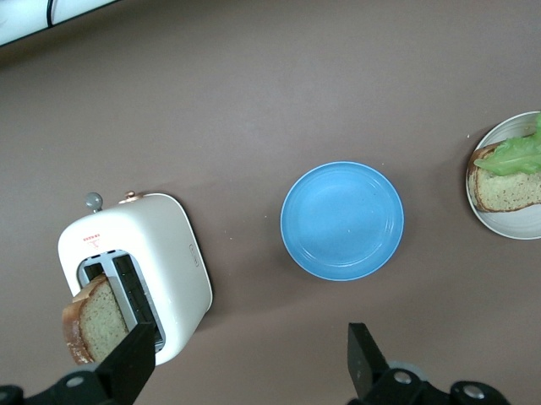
[request] Drawing a vertical line through the ruffled lettuce leaf, how many of the white toaster and the ruffled lettuce leaf lie strictly to its right in the picture: one or none?
[reply] none
[request] Which side of the white toaster needs a block so the ruffled lettuce leaf can't slide sideways into it, right or left, from the camera's view?
[reply] right
